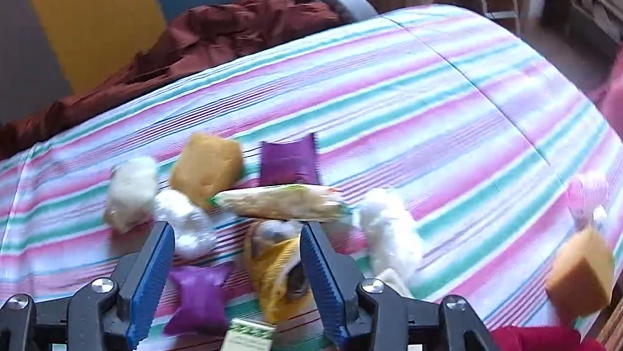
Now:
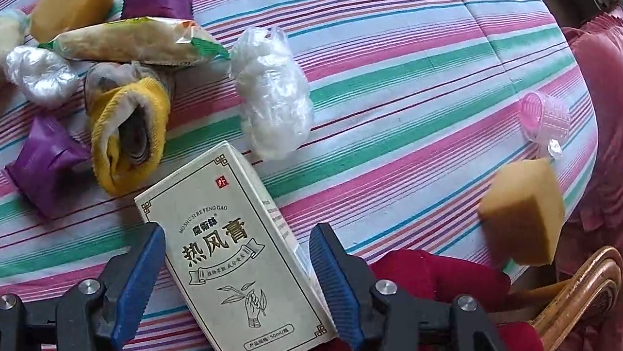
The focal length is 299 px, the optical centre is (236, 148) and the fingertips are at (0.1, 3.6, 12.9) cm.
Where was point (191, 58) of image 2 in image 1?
[336, 216]
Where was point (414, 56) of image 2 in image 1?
[483, 184]
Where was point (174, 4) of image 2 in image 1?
[305, 170]
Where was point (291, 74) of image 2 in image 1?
[409, 220]
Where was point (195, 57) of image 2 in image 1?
[339, 215]
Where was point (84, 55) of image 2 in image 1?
[244, 211]
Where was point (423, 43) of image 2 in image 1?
[488, 169]
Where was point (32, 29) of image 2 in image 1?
[172, 180]
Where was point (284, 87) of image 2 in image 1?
[406, 230]
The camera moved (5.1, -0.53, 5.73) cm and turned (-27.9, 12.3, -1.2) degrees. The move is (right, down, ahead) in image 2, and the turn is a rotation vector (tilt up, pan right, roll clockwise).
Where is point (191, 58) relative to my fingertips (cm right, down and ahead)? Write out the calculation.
Match in image 1: (336, 216)
Lens distortion: too large to triangulate
Depth by eye: about 15.5 cm
Right of the camera: about -2.4 cm
Down from the camera: about -4.8 cm
Offset = (right, down, depth) - fingertips = (-2.4, -4.8, 15.5) - (0.1, 3.6, 12.9) = (-2.5, -8.4, 2.6) cm
Between the fingers? no
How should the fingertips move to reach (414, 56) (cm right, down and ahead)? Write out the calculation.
Match in image 1: (483, 184)
Lens distortion: too large to triangulate
Depth by eye: about 19.3 cm
Right of the camera: about 13.7 cm
Down from the camera: about -7.1 cm
Offset = (right, down, depth) - fingertips = (13.7, -7.1, 19.3) - (0.1, 3.6, 12.9) = (13.6, -10.7, 6.4) cm
Between the fingers? no
